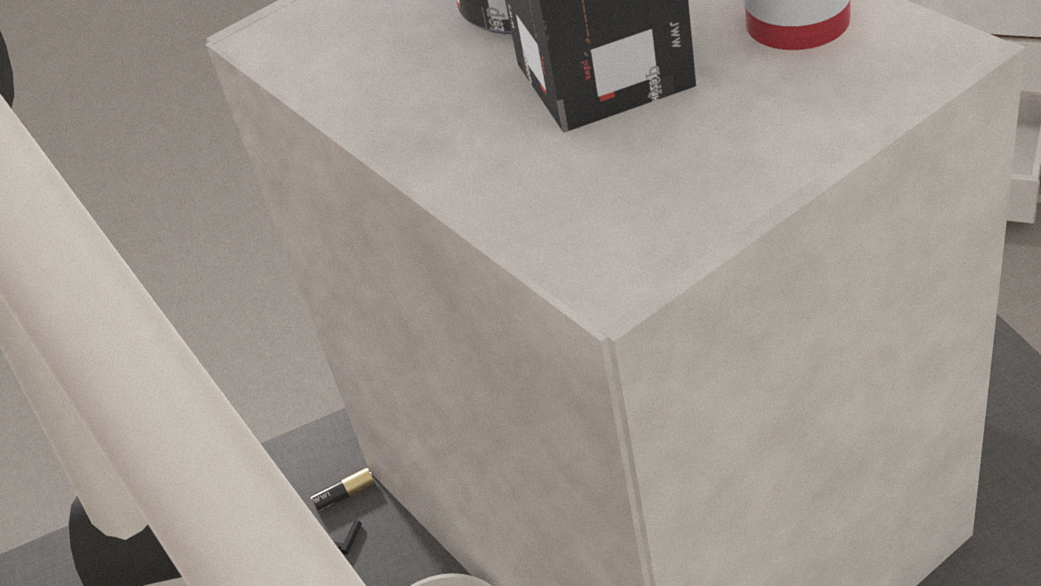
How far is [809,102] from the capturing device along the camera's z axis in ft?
2.212

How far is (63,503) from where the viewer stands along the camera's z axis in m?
2.225

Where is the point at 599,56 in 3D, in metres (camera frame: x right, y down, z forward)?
(0.039, -0.117, 0.667)

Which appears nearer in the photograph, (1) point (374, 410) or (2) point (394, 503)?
(1) point (374, 410)

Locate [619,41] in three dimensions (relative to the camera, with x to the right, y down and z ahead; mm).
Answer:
(49, -124, 665)

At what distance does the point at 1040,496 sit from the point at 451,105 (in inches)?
21.31

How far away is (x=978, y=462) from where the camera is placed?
90.0 cm

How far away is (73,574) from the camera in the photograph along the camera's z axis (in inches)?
42.05

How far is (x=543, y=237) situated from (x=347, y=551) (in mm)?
481

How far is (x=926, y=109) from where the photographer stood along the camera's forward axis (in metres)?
0.654

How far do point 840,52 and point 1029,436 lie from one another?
44.4 centimetres

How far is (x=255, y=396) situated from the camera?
91.76 inches

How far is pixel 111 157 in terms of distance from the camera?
293.4 cm

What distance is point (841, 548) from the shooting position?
827 millimetres

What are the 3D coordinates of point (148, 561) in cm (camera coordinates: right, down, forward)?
(-22.5, 16.3, 81.6)

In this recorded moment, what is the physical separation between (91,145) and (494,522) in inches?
92.64

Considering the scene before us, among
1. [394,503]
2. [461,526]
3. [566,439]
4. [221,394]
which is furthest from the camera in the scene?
[394,503]

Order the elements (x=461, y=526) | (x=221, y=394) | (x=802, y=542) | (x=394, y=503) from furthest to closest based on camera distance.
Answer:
(x=394, y=503) → (x=461, y=526) → (x=802, y=542) → (x=221, y=394)

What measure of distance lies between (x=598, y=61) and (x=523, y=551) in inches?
13.30

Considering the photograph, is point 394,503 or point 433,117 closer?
point 433,117

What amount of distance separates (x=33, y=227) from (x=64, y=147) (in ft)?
8.481

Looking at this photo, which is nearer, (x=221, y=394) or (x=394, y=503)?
(x=221, y=394)

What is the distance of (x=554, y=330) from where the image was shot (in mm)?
615
